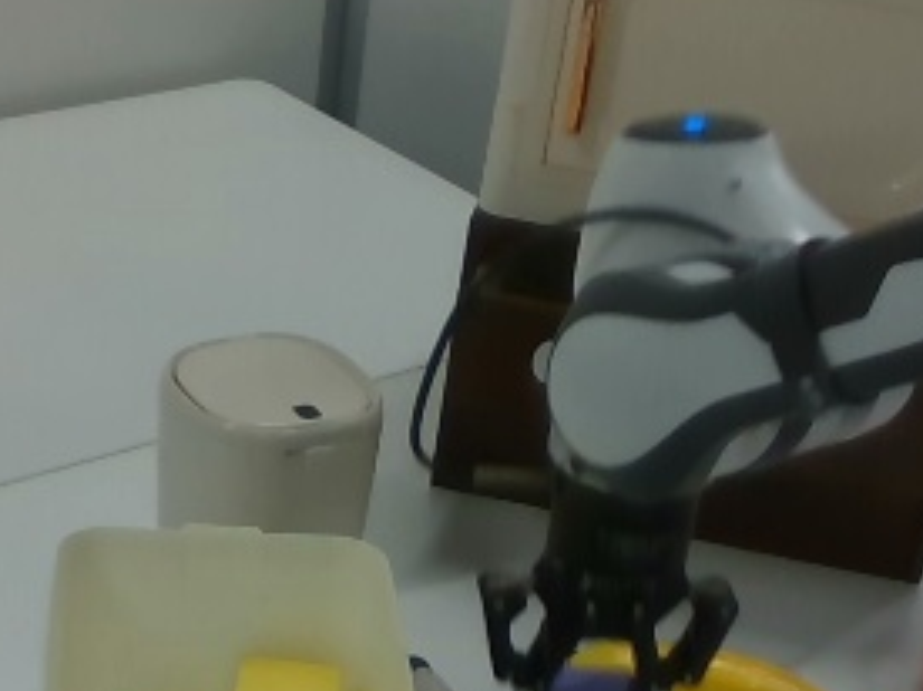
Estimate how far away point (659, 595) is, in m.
1.08
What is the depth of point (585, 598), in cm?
107.6
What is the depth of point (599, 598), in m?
1.08
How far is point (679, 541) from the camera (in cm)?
104.2
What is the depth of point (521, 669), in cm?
110.5
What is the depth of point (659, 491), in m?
0.88
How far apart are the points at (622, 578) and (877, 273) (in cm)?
30.6
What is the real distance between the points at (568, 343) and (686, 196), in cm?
11.2
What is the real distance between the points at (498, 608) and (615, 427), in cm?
23.0
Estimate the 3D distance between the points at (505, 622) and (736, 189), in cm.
26.8
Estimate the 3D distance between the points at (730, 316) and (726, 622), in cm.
30.8
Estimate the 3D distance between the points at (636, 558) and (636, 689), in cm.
11.7
